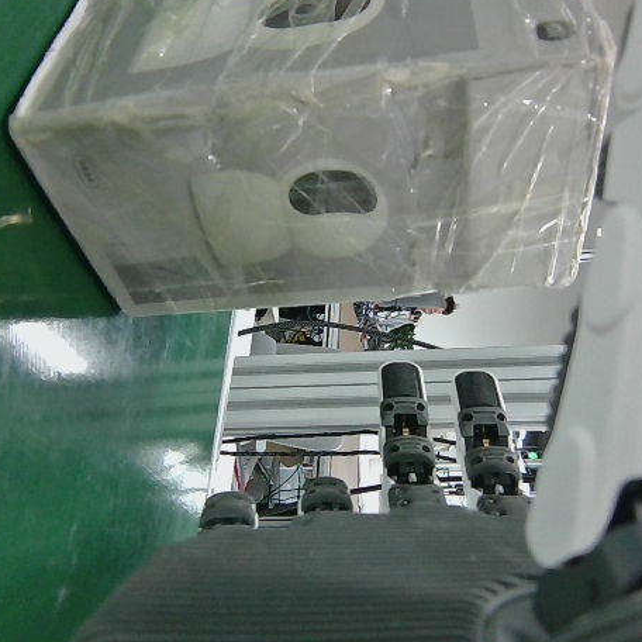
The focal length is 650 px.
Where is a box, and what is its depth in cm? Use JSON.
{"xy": [240, 149], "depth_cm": 18.8}
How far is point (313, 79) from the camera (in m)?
0.174
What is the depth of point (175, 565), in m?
0.122
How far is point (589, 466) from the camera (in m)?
0.087
